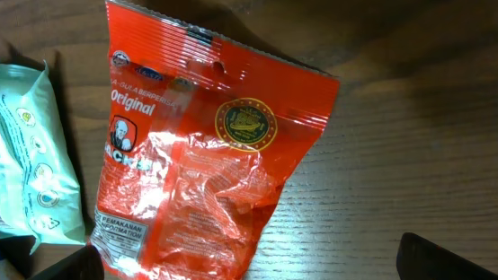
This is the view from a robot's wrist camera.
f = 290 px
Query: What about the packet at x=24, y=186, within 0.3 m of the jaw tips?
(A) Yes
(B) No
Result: (A) Yes
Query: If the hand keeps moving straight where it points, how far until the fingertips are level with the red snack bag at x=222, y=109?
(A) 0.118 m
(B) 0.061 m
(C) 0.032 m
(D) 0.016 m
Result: (B) 0.061 m
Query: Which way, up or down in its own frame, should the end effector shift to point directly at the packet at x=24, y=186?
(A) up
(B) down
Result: (B) down
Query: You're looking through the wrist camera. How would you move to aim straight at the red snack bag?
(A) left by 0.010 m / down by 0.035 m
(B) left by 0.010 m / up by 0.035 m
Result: (B) left by 0.010 m / up by 0.035 m
